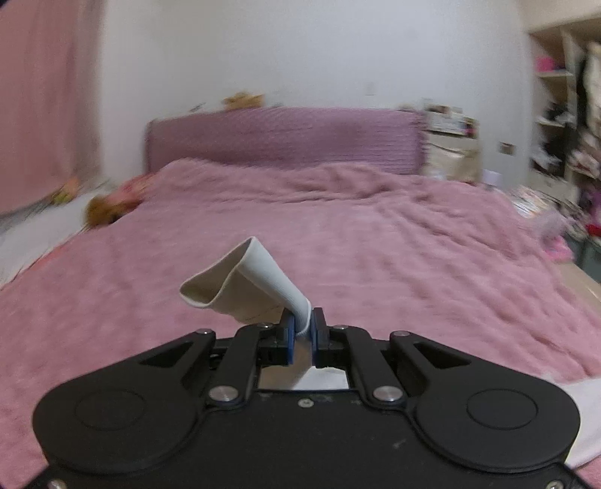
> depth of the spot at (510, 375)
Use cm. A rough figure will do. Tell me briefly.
The range from the camera to the spot at (510, 375) is 6cm.
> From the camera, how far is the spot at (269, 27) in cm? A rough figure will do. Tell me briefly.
From the viewpoint of this photo, the spot at (269, 27) is 145cm away.
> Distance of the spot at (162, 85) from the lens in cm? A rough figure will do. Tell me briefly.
The distance between the lens and the spot at (162, 85) is 161cm.
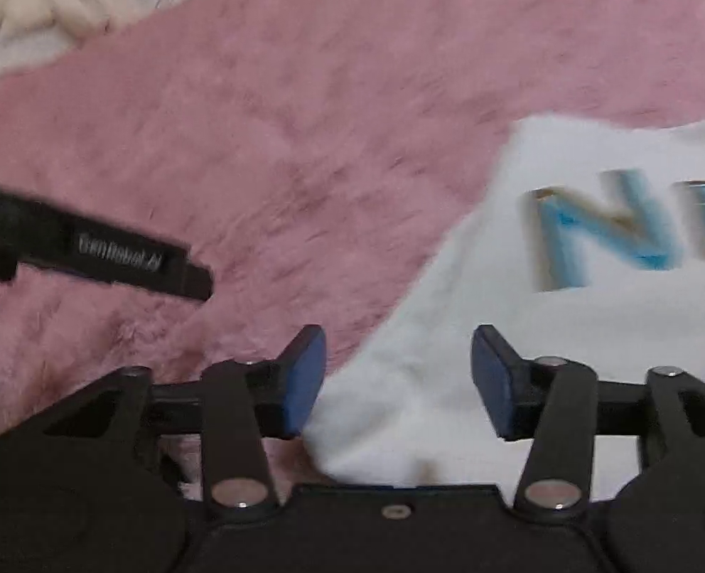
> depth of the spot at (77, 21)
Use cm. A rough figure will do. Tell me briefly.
The range from the camera to the spot at (77, 21) is 91cm.
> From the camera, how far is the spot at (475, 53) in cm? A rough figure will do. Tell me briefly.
From the viewpoint of this photo, the spot at (475, 53) is 47cm away.
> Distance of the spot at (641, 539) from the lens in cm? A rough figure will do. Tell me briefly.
The distance between the lens and the spot at (641, 539) is 5cm.
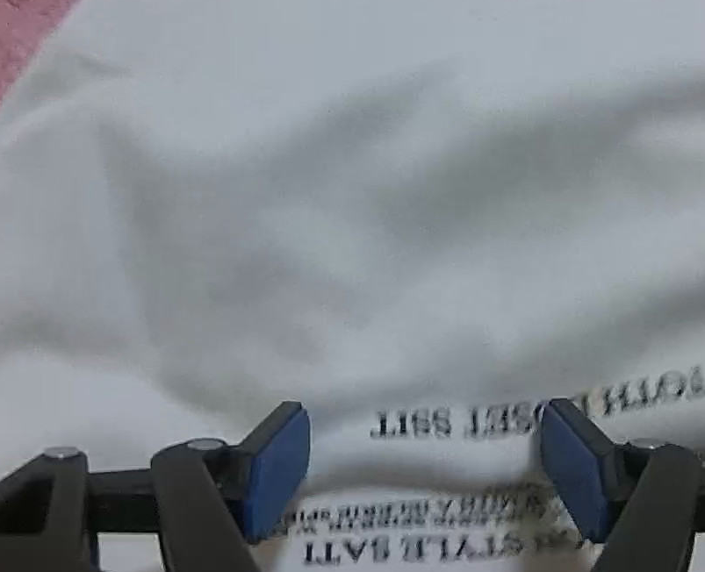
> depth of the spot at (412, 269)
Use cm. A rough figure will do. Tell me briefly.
The range from the camera to the spot at (412, 269) is 16cm.
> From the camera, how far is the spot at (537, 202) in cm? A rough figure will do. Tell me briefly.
From the viewpoint of this photo, the spot at (537, 202) is 16cm away.
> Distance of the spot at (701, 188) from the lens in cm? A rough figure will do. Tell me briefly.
The distance between the lens and the spot at (701, 188) is 15cm.
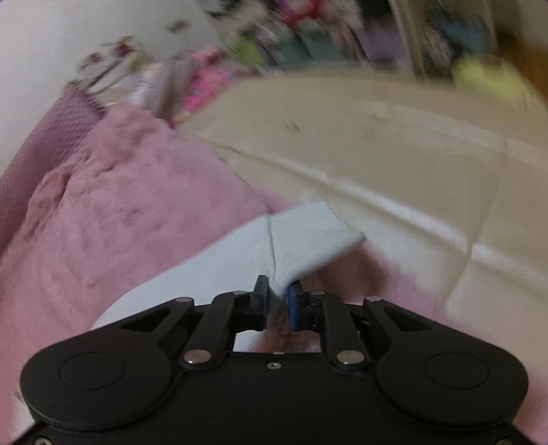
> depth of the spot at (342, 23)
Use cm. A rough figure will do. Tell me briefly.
The range from the camera to the spot at (342, 23) is 97cm.
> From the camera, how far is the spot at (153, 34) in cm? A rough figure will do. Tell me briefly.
From the viewpoint of this photo, the spot at (153, 34) is 139cm away.
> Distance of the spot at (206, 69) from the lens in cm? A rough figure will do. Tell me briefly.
The distance between the lens and the spot at (206, 69) is 78cm.
